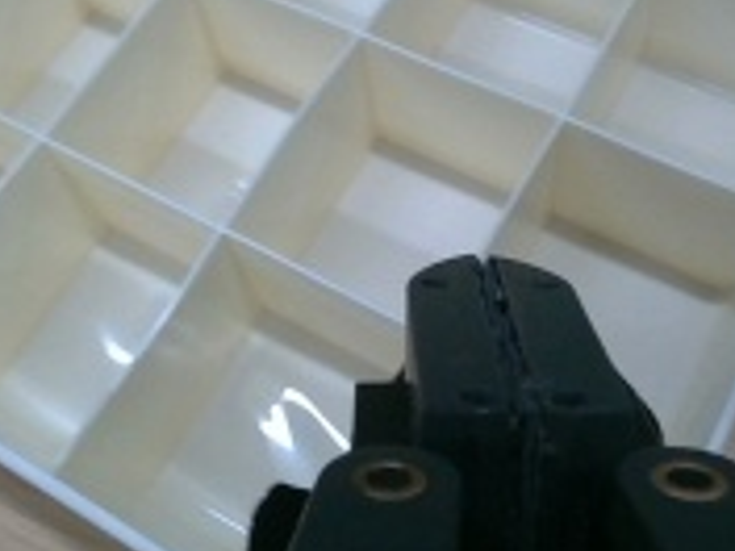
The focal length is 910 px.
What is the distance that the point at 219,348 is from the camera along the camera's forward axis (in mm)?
240

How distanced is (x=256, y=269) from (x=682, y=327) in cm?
11.3

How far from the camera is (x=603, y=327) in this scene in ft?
0.793

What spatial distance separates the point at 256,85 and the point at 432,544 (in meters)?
0.241

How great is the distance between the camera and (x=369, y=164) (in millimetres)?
271

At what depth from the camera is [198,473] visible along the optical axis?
0.788 ft

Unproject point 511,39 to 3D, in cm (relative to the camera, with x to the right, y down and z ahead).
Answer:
(4.5, -7.4, 28.2)

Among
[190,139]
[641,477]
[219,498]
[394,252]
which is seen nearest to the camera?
[641,477]

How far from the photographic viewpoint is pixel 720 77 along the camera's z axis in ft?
0.861

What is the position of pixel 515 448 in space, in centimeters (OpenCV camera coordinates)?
(1.3, 1.5, 7.9)

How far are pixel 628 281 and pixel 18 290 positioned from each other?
165 millimetres

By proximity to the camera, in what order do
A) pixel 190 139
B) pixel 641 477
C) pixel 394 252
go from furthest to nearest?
pixel 190 139 → pixel 394 252 → pixel 641 477

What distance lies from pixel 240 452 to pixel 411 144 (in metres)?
0.101

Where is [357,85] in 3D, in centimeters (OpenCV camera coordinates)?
(-0.2, -5.1, 24.4)

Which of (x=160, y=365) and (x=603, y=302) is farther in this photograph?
(x=603, y=302)

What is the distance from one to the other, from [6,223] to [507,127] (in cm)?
13.0

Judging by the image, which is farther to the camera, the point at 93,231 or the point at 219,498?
the point at 93,231

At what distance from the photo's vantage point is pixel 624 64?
25.5 cm

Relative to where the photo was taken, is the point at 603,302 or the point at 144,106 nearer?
the point at 603,302

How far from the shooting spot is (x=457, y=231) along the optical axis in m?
0.258

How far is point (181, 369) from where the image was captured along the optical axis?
22.5 cm

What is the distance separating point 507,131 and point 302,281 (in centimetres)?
6.7

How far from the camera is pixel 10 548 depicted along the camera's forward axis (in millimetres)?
241
